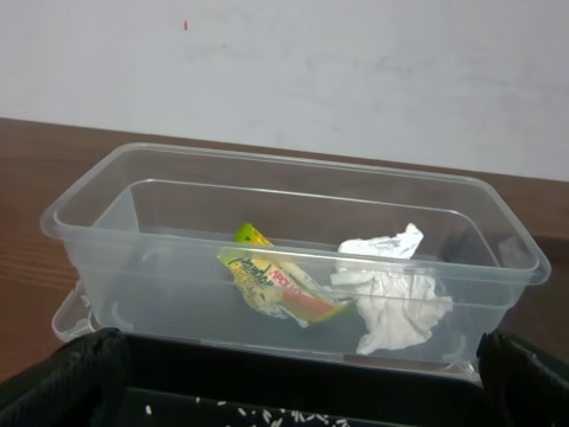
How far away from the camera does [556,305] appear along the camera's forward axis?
0.348 m

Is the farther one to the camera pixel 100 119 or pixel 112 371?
pixel 100 119

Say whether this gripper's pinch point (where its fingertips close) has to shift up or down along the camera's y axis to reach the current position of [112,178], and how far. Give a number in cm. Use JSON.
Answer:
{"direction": "up", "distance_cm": 6.1}

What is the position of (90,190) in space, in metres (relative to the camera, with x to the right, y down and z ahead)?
(-0.136, -0.016, 0.278)

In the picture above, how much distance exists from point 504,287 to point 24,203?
1.564 feet

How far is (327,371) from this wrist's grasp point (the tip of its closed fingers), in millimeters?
163

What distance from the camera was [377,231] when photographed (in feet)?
1.209

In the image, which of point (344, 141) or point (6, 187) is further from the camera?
point (344, 141)

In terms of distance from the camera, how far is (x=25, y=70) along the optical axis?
0.592 meters

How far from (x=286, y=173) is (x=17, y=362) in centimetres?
24.2

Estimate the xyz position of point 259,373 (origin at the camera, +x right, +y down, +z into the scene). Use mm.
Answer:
(-16, 102, 246)

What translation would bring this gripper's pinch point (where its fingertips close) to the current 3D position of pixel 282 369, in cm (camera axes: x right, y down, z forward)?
(-0.5, 6.5, 14.9)

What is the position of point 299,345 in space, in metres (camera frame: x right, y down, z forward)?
(0.011, 0.097, 0.281)

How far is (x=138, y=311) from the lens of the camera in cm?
28.1

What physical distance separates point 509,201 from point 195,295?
0.467 m

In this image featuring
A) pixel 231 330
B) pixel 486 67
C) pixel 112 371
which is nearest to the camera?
pixel 112 371

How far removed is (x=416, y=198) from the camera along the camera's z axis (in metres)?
0.343

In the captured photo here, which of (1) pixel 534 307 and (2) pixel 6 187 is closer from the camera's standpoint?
(1) pixel 534 307

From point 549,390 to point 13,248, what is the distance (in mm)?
430

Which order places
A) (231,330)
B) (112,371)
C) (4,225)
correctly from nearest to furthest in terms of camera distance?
(112,371) → (231,330) → (4,225)

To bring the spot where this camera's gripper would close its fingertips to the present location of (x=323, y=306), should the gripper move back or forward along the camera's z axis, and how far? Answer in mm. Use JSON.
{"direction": "forward", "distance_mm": 163}

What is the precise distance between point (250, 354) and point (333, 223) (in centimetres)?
16.4

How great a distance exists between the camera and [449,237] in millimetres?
345

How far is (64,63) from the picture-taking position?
0.580 metres

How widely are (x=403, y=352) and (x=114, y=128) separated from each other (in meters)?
0.555

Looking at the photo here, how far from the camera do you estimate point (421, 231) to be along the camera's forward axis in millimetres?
356

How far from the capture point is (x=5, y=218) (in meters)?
0.411
